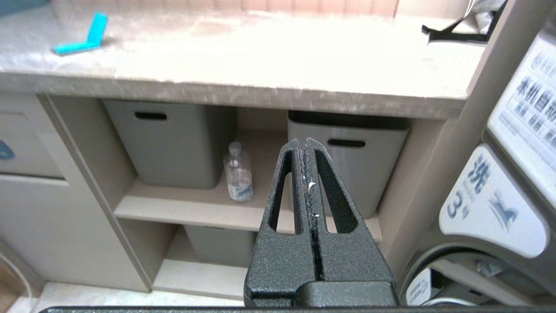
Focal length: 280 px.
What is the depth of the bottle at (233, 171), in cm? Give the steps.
Actual size ~ 6.5 cm
Endpoints: (225, 172), (250, 170)
Size in pixels = sqrt((250 - 225)**2 + (172 - 170)**2) = 25 px
Depth = focal length * actual size / size in pixels = 280 * 6.5 / 25 = 72.8 cm
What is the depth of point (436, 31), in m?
0.609
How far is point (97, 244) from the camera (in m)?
0.826
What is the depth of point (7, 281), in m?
0.931
